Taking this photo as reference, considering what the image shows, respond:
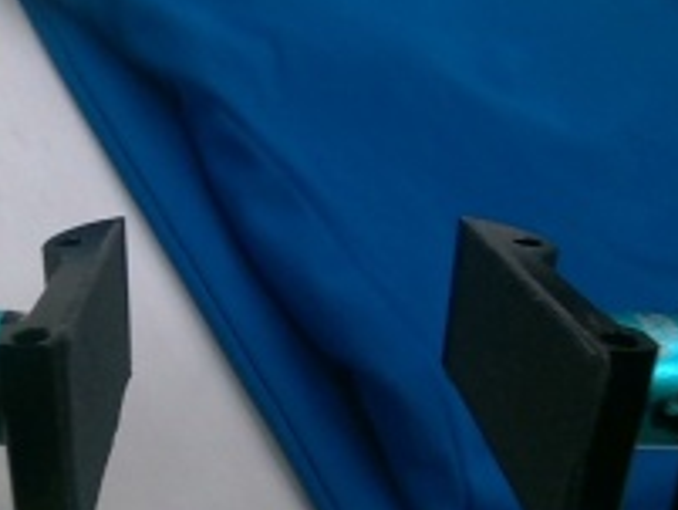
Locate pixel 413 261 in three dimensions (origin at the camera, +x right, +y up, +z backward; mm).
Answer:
(18, -2, -188)

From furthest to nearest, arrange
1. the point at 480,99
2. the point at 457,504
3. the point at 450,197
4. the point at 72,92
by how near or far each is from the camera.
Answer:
the point at 480,99
the point at 450,197
the point at 72,92
the point at 457,504

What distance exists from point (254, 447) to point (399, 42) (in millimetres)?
143

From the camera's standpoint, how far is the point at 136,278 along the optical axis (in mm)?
157

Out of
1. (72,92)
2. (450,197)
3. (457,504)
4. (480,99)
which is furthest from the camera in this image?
(480,99)

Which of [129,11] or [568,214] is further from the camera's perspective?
[568,214]

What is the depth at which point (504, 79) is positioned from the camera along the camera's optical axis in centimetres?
24.8

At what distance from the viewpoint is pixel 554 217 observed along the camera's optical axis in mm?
221

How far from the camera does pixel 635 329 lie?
0.088 metres

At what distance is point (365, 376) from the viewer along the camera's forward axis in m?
0.158

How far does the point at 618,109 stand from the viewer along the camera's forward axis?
0.265 meters

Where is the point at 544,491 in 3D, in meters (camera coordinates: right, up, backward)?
(0.023, -0.027, -0.089)

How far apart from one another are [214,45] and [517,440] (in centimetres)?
13.6

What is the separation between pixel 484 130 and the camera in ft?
0.748

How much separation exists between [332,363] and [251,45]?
0.094 metres

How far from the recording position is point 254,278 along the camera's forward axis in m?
0.168

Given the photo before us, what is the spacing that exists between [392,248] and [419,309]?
1.7cm

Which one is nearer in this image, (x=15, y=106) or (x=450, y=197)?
(x=15, y=106)

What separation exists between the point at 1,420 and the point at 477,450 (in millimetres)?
113

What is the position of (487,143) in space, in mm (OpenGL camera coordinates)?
(42, 33, -226)

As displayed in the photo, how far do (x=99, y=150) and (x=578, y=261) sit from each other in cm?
13.3

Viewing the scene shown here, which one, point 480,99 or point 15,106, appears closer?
point 15,106

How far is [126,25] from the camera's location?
0.184m
